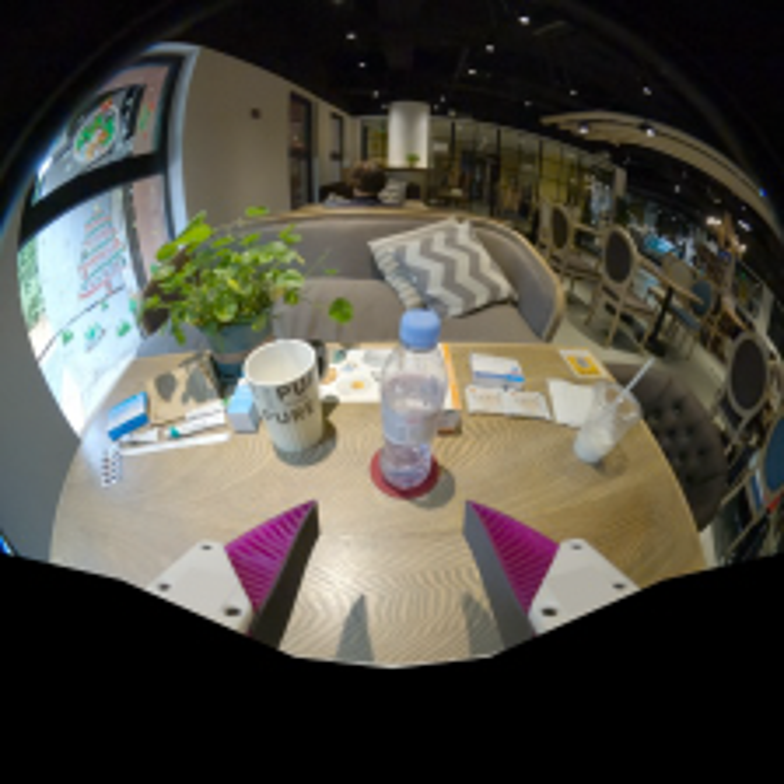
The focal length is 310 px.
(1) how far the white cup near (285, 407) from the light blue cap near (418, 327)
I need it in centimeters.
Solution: 19.2 centimeters
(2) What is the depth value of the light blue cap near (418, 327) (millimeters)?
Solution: 227 millimeters
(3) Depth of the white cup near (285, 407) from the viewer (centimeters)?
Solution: 33.6 centimeters
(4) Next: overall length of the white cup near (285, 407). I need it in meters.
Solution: 0.142 meters
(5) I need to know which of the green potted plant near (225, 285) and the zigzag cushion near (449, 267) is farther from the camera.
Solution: The zigzag cushion
